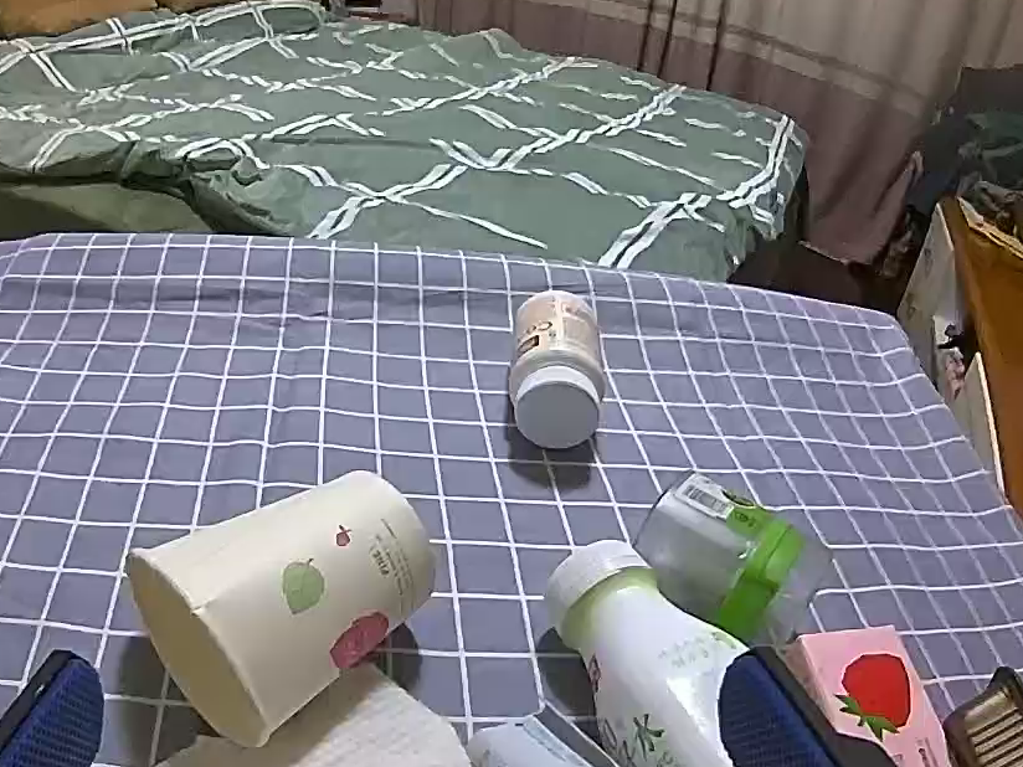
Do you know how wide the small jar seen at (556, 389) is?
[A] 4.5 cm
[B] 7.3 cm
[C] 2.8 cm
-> [A] 4.5 cm
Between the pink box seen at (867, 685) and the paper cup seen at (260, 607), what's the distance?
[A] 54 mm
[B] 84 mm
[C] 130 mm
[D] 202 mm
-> [D] 202 mm
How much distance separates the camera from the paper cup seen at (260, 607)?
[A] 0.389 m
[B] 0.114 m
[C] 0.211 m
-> [C] 0.211 m
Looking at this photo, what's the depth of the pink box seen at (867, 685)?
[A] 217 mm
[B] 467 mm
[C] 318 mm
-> [A] 217 mm
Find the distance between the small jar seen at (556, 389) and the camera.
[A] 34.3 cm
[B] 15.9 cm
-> [A] 34.3 cm
